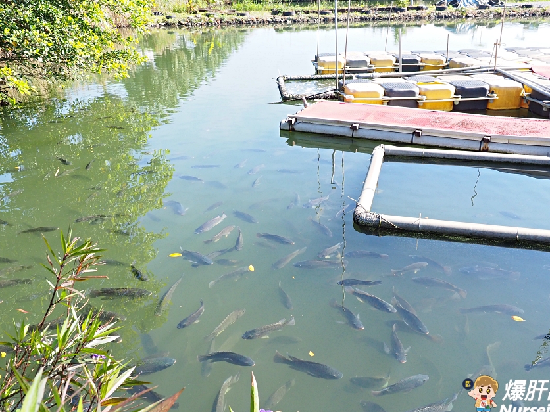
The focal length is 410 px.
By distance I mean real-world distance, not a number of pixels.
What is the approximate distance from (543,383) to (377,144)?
266 inches

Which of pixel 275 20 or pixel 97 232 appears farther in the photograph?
pixel 275 20

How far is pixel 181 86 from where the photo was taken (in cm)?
1662

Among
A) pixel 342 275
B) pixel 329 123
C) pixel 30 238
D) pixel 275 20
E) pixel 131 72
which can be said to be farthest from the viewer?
pixel 275 20

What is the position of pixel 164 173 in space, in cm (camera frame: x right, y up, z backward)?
(-234, 69, -868)

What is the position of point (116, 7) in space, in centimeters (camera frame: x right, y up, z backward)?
(-397, 498, -1034)

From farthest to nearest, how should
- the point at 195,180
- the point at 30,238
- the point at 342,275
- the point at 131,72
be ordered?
the point at 131,72
the point at 195,180
the point at 30,238
the point at 342,275

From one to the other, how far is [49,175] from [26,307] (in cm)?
437

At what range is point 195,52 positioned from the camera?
25.0 metres

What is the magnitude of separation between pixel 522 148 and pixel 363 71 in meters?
9.08

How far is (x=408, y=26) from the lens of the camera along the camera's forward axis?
39014 mm

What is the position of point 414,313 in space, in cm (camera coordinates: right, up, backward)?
(155, -121, -453)

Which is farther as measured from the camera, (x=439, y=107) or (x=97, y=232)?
(x=439, y=107)

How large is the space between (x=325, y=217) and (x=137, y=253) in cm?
297

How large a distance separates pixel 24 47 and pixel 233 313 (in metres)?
7.93

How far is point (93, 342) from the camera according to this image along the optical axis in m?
2.43

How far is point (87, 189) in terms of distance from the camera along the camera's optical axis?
790cm

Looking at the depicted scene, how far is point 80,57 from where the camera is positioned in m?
10.0

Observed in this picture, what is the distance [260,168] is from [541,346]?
19.7ft

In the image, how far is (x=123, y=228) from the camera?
658 centimetres

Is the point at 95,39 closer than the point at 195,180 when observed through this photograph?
No

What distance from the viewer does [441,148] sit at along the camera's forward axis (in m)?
9.40

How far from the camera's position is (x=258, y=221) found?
667cm
